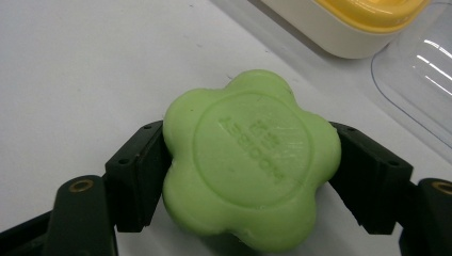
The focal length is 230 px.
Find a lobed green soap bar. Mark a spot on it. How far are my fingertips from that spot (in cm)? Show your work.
Where the fingertips would meet: pixel (243, 141), depth ≈ 11.2 cm
Lobed green soap bar: pixel (255, 148), depth ≈ 6.5 cm
Ahead = object depth − fingertip depth = 6.5 − 11.2 = -4.7 cm
Right of the fingertips ≈ -0.1 cm
Down from the fingertips ≈ -0.1 cm
Total distance = √(ahead² + right² + down²) = √((-4.7)² + (-0.1)² + (-0.1)²) = 4.7 cm
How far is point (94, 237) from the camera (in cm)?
4.7
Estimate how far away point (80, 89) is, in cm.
11.4
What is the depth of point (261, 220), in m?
0.06
